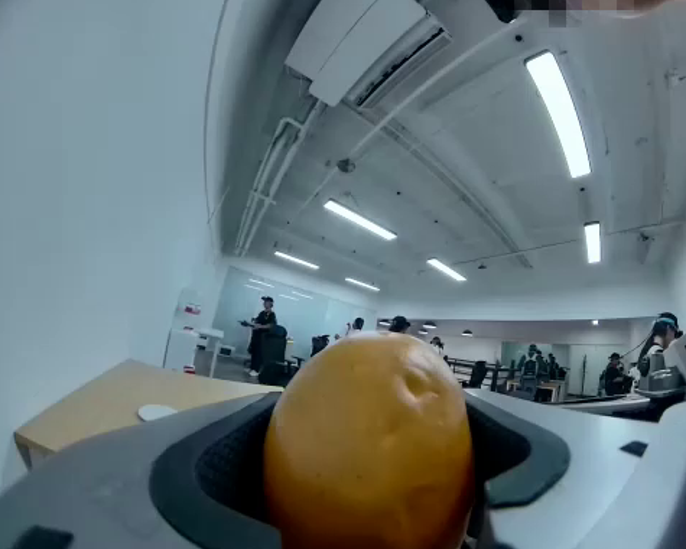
Seen from the camera, the surface at (171, 296) lies further off than the surface at (195, 171) by about 0.5 meters.
Taking depth into account, the surface at (543, 149) and the surface at (195, 171) are 3.2 meters apart.
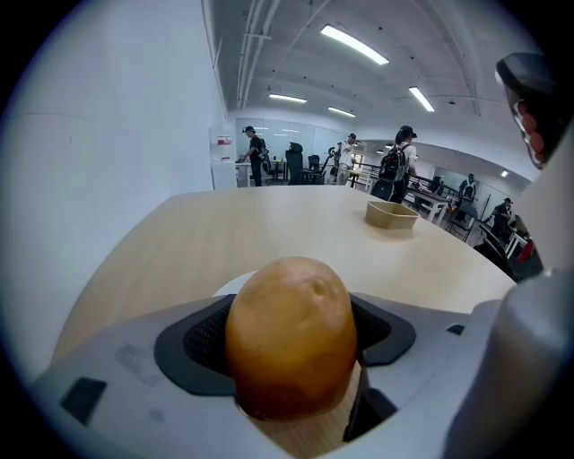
Taking depth into account, the surface at (230, 222) and the surface at (215, 175) are 1.5 meters apart.
